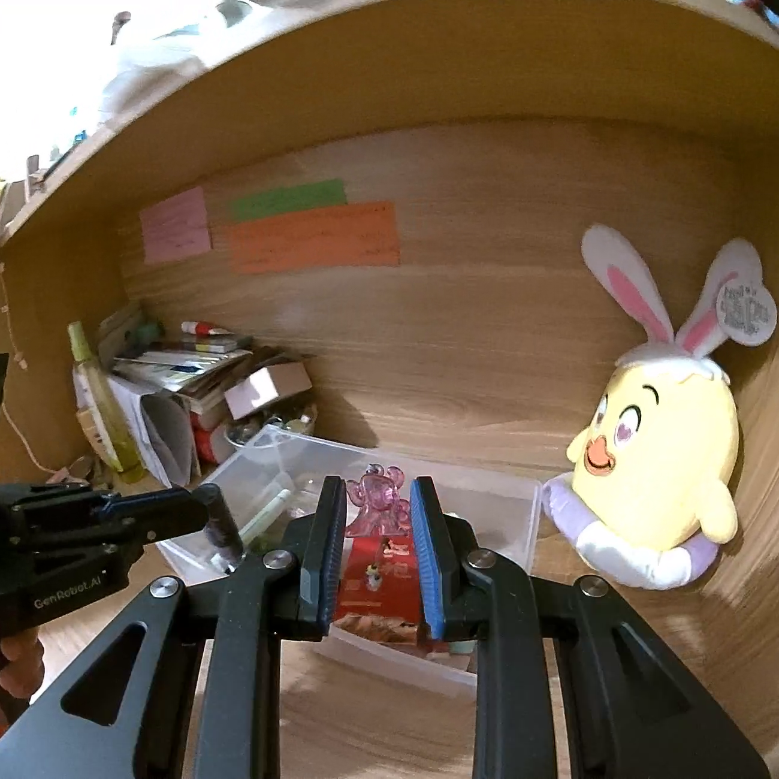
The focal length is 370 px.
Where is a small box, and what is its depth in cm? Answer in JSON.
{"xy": [268, 385], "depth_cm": 37.1}
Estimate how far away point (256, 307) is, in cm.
41.9
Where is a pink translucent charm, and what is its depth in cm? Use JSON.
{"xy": [385, 512], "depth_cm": 12.3}
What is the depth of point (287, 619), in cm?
6.3
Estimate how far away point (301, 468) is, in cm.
36.1
